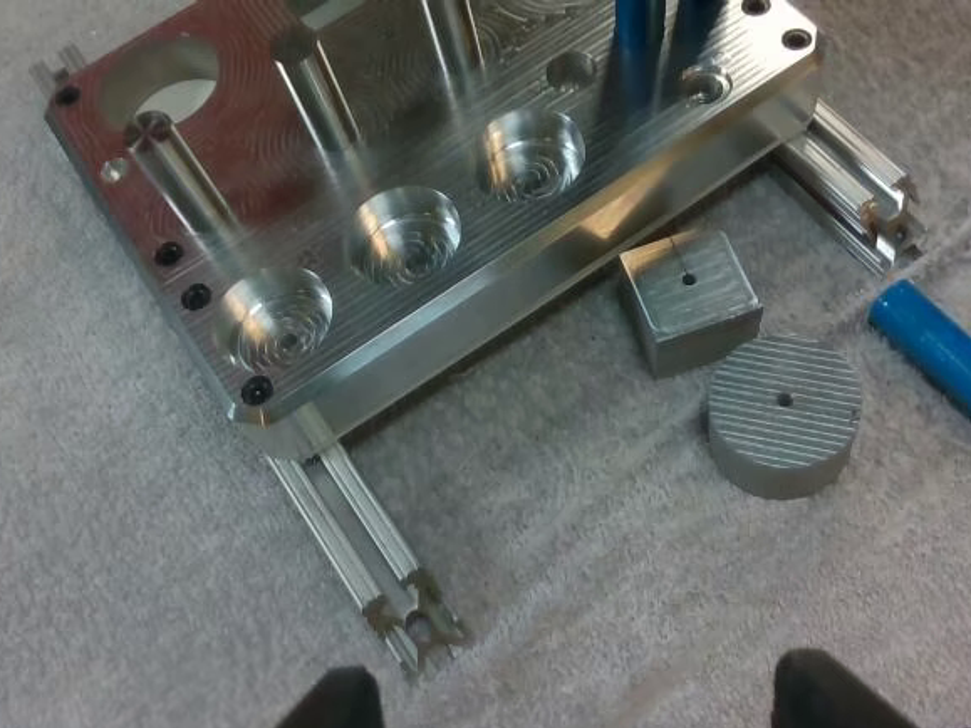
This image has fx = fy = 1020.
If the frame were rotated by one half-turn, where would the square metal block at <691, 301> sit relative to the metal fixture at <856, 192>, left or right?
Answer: right
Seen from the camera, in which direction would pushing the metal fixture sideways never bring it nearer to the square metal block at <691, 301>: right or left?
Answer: right
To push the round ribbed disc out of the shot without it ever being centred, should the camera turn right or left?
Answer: left
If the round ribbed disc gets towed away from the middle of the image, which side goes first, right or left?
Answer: right
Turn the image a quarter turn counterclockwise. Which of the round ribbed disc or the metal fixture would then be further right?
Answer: the round ribbed disc
